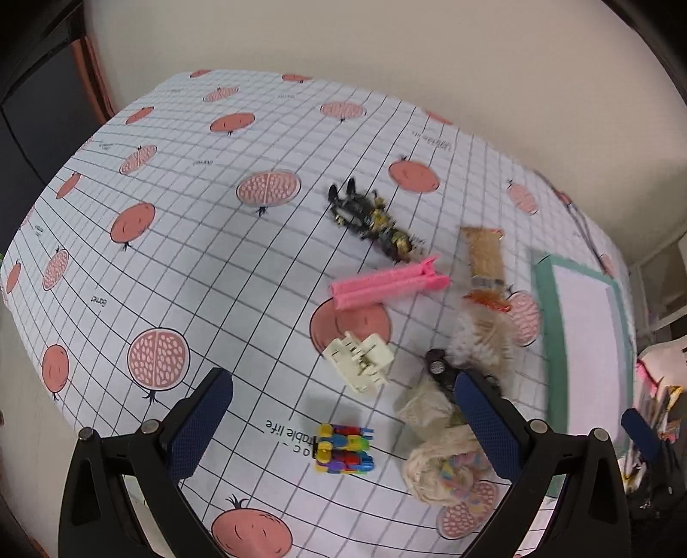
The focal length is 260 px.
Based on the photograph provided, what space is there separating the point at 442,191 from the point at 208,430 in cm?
33.7

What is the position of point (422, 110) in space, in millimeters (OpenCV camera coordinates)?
(144, -333, 373)

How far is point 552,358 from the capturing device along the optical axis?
0.728ft

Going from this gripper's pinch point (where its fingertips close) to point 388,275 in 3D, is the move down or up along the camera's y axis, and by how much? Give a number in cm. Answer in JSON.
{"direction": "up", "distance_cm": 5.2}

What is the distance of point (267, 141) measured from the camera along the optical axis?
0.304 meters

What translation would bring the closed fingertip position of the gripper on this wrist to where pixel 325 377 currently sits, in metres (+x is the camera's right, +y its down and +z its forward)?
(-0.013, 0.031, 0.074)

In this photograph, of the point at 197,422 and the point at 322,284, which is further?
the point at 322,284

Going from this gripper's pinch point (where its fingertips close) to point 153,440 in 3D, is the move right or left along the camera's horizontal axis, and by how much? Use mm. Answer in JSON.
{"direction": "left", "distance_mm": 56}

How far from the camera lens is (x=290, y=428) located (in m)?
0.185

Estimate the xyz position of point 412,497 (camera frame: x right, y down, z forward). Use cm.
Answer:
(6.0, 17.2, 17.0)

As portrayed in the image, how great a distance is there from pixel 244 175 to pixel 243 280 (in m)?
0.140

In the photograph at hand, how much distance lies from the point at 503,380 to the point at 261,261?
244 millimetres

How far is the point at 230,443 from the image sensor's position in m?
0.174

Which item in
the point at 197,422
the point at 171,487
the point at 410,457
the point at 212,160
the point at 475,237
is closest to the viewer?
the point at 171,487

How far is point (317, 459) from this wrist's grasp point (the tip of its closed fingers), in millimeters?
78

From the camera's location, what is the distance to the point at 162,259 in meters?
0.225

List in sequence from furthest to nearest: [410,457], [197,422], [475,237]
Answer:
[475,237]
[410,457]
[197,422]

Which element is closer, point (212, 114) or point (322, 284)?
point (322, 284)

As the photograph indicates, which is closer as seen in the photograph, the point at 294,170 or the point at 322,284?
the point at 322,284

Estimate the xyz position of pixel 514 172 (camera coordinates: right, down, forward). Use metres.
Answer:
(0.301, -0.214, 0.352)

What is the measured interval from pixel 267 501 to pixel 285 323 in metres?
0.154

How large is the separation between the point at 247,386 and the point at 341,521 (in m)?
0.140

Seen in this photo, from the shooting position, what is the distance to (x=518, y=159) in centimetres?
40.1

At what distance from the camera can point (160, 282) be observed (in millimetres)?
216

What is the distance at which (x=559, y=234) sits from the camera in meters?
0.314

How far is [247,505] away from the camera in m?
0.154

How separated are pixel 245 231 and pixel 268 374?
0.460ft
